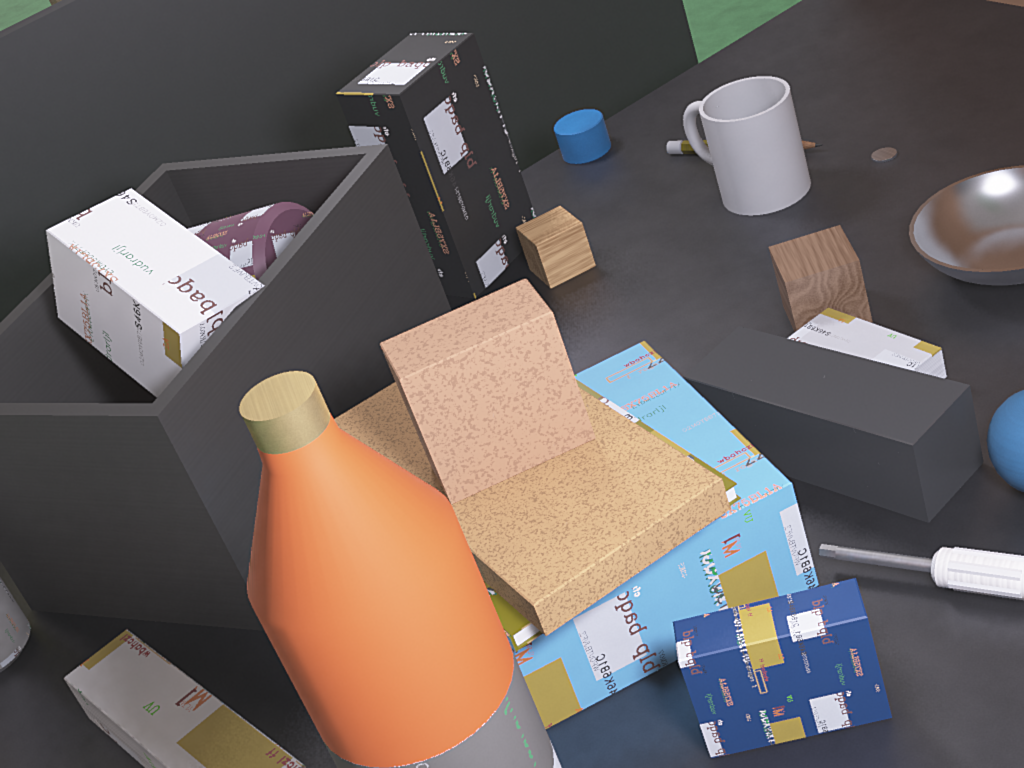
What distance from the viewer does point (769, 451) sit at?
95.9 cm

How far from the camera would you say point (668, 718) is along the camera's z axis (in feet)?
2.737

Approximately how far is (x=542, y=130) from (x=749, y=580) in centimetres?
98.8

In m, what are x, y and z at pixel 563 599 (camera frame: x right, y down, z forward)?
(0.025, 0.105, 0.780)

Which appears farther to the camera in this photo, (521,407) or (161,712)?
(161,712)

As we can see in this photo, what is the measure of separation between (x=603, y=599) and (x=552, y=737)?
8.2cm

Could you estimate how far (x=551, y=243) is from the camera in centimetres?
120.8

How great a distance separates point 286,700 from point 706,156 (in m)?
0.570

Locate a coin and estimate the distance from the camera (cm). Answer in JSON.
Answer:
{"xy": [884, 155], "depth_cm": 123.2}

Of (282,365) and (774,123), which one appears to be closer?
(282,365)

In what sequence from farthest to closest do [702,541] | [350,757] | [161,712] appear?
[161,712] > [702,541] > [350,757]

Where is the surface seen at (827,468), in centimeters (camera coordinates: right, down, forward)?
(18.2, 4.9, 92.9)

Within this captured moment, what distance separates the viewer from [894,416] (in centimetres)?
88.6

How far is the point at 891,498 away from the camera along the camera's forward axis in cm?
90.3

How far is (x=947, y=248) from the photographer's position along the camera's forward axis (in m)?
1.092

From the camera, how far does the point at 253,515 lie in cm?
97.6

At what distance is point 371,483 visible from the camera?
23.90 inches

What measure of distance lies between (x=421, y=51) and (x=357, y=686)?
690mm
